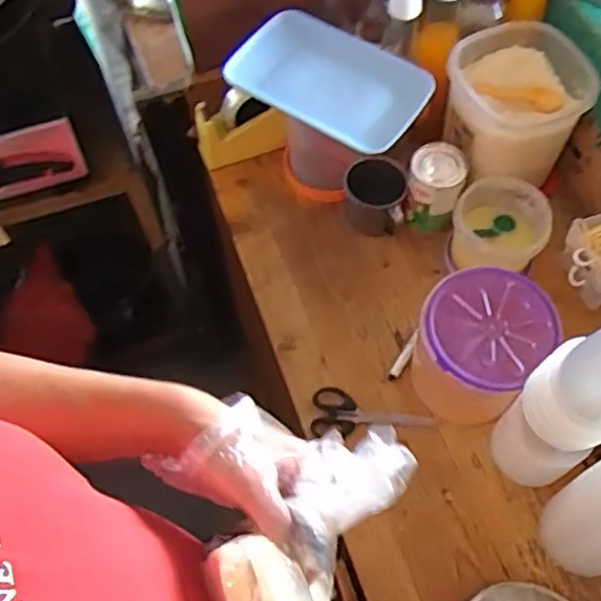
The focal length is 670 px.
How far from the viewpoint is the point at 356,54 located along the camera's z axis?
86.5 cm

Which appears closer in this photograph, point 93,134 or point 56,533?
point 56,533

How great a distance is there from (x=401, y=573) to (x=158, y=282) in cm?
97.8

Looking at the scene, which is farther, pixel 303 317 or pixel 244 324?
pixel 244 324

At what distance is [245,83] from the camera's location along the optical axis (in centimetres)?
82.6

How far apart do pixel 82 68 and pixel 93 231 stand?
58.0 cm

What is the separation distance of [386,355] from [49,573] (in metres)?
0.574

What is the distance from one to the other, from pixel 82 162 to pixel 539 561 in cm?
93.8

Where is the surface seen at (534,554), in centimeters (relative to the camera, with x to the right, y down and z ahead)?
(25.8, 28.0, 71.6)

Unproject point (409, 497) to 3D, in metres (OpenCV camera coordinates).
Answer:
(0.125, 0.225, 0.753)

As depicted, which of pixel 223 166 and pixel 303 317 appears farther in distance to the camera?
pixel 223 166

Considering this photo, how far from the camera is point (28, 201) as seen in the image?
3.889 ft

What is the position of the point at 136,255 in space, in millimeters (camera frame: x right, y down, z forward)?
(-394, -107, 1625)

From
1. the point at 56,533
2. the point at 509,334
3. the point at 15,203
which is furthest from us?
the point at 15,203

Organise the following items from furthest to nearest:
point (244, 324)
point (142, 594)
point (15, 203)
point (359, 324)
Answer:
point (244, 324)
point (15, 203)
point (359, 324)
point (142, 594)

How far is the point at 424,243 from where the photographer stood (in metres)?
0.924

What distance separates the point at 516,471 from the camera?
728 mm

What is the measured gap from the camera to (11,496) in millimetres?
327

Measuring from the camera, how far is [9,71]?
113.7 cm

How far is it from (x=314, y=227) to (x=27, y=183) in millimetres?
522

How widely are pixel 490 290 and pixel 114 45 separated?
104.3 centimetres

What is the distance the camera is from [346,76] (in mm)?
843

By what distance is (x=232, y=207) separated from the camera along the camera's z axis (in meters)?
0.988
